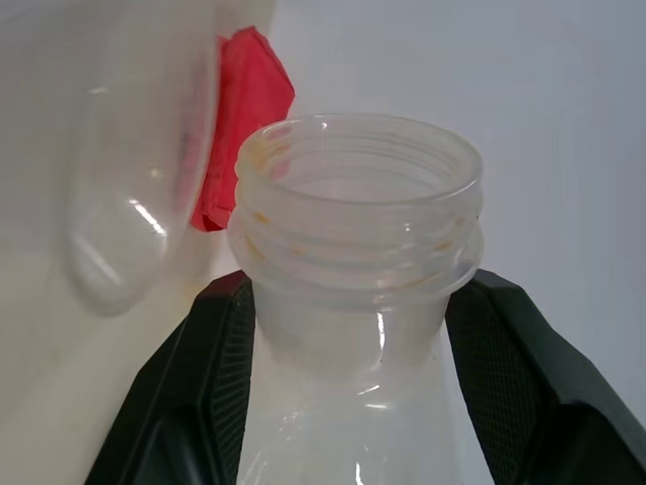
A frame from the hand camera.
What's the camera depth reading for the spot at [279, 333]? A rough figure will do.
The camera sees the spot at [279, 333] at a depth of 0.09 m.
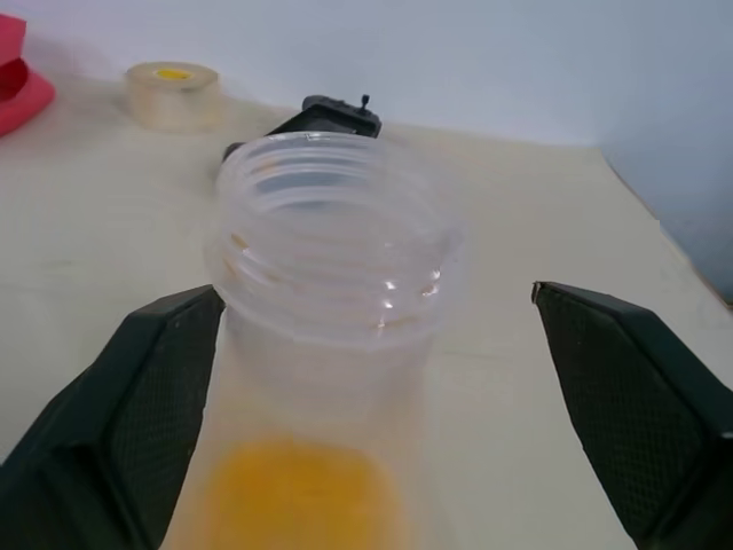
What's the camera depth reading for the spot at [160, 81]? A rough figure will do.
The camera sees the spot at [160, 81] at a depth of 0.50 m.
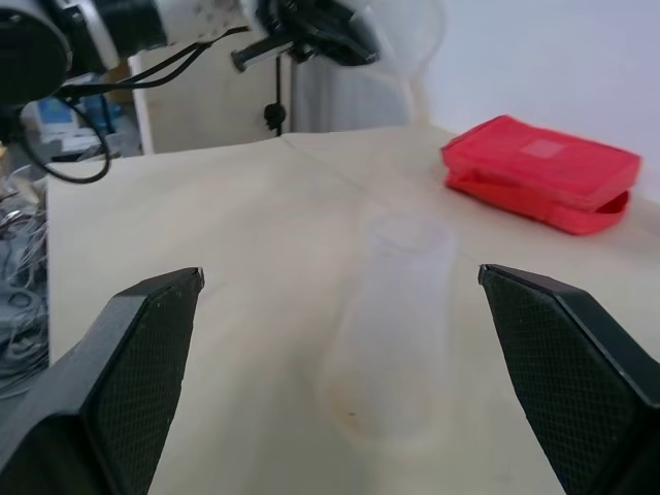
What's the camera depth reading for the spot at [595, 417]? A rough figure will do.
The camera sees the spot at [595, 417] at a depth of 0.06 m.
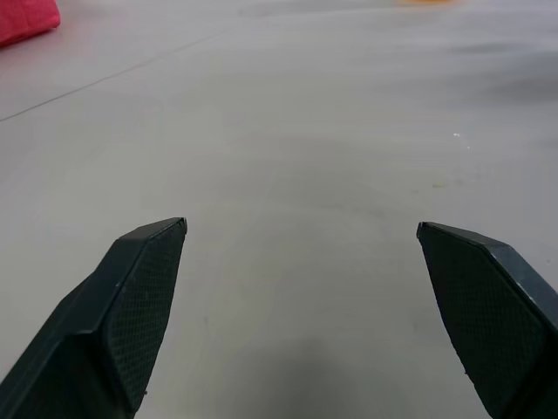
What's the camera depth reading for the spot at [166, 299]? A rough figure will do.
The camera sees the spot at [166, 299] at a depth of 0.08 m.
